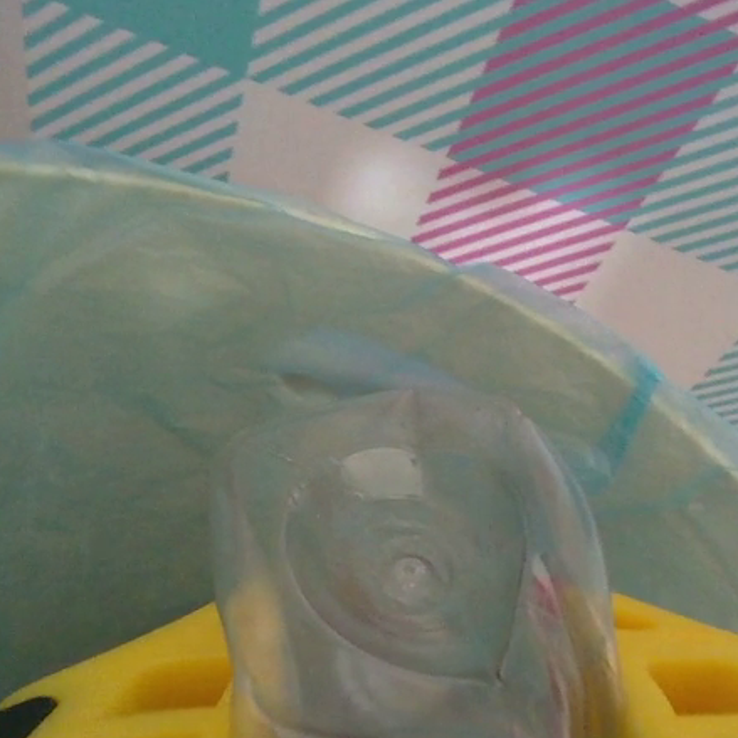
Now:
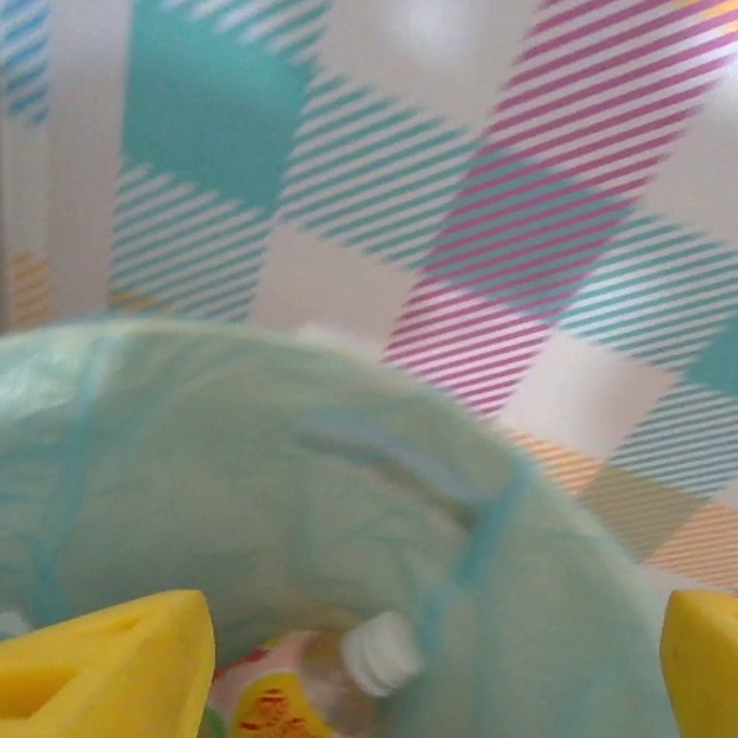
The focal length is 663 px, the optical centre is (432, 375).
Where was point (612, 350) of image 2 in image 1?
[696, 259]
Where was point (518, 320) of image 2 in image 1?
[578, 220]
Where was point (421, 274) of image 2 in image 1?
[450, 158]
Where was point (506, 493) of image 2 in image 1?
[622, 456]
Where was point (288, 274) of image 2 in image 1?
[269, 162]
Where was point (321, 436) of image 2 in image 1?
[318, 370]
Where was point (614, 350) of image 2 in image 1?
[701, 259]
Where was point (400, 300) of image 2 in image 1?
[426, 189]
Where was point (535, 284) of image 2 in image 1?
[603, 168]
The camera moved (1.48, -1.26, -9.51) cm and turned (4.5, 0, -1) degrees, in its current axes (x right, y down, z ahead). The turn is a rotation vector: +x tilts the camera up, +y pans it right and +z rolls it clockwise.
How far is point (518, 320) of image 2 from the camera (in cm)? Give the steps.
In image 1: (578, 220)
Lens distortion: small
With the camera's turn undone = (578, 220) rotated by (-4.5, 0, 1) degrees = (578, 277)
Shift in x = 578 - 518 = 60 px
Pixels from centre = 578 - 432 = 146 px
Depth = (focal length * move right - pixels from centre * move ahead) / shift = (663 * 1.48 - 146 * (-9.51)) / 60 = (981.24 - (-1388.46)) / 60 = 2369.7 / 60 = 39.5 cm
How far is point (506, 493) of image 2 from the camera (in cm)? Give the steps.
In image 1: (622, 456)
Lens distortion: small
With the camera's turn undone = (622, 456) rotated by (-4.5, 0, 1) degrees = (623, 513)
Shift in x = 623 - 506 = 117 px
Pixels from centre = 623 - 432 = 191 px
Depth = (focal length * move right - pixels from centre * move ahead) / shift = (663 * 1.48 - 191 * (-9.51)) / 117 = (981.24 - (-1816.41)) / 117 = 2797.65 / 117 = 23.9 cm
